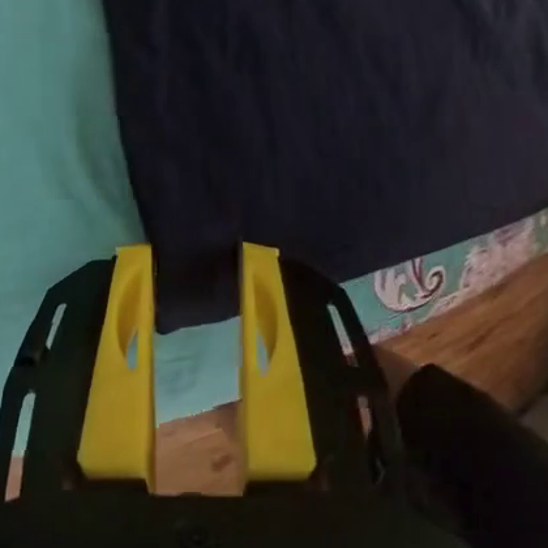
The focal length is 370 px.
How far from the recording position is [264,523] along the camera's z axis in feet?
0.167

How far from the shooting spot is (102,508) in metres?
0.048

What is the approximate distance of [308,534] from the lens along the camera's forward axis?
0.050 meters

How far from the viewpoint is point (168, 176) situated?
0.463 feet

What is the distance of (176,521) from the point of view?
49 millimetres

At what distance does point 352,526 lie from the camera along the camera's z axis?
0.171ft

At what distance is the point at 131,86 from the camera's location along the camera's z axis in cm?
12.5

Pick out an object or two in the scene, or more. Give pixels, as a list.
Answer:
- shirt (319, 8)
